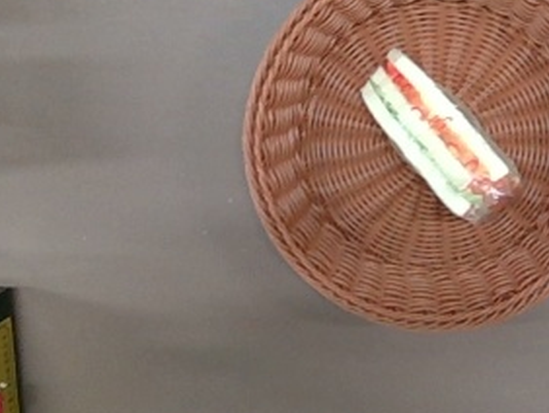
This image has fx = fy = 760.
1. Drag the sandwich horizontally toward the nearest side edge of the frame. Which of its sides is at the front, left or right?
right
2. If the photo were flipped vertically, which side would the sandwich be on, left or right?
right
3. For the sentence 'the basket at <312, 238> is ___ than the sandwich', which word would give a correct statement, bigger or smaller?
bigger
